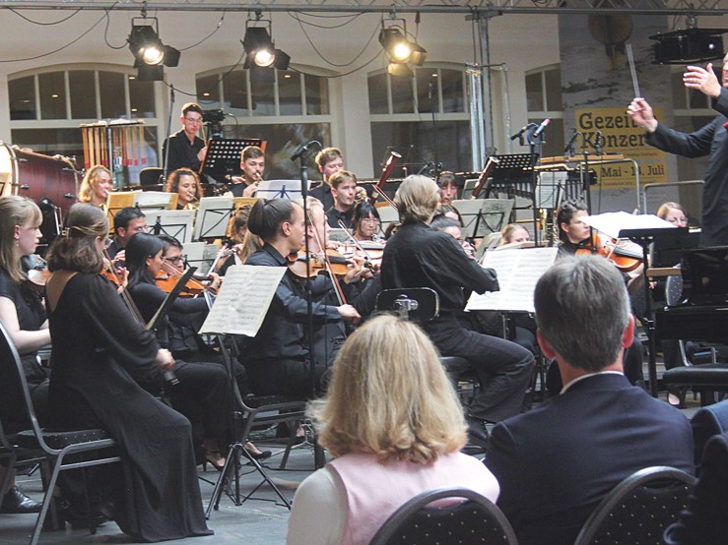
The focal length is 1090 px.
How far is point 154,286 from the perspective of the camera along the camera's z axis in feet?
18.5

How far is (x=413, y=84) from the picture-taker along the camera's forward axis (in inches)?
603

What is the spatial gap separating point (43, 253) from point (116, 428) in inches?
174

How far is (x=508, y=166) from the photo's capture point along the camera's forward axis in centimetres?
1061

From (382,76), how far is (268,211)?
32.7 feet

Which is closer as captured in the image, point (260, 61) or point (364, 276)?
point (364, 276)

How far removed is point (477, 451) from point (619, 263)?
6.28 ft

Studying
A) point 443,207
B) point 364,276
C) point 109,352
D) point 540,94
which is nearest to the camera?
point 109,352

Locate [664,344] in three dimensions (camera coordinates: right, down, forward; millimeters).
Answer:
(2119, 511, 7656)

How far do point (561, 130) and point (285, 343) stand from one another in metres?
11.3

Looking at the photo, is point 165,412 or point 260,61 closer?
point 165,412

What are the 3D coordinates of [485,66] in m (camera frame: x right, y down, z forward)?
(1.50, -2.55, 13.44)

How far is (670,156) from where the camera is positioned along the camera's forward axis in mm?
15553

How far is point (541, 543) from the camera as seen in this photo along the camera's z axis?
2064 mm

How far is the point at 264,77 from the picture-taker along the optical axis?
42.7 ft

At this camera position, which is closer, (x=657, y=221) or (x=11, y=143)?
(x=657, y=221)

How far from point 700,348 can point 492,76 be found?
29.9 feet

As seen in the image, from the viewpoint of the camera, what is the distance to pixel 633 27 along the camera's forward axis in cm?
1503

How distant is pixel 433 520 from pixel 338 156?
25.7ft

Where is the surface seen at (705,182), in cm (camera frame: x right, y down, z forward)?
(148, -39, 470)

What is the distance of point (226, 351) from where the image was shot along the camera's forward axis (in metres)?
5.32

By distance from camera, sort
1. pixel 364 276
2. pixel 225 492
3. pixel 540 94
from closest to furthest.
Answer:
pixel 225 492, pixel 364 276, pixel 540 94

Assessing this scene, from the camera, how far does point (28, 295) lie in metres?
4.79
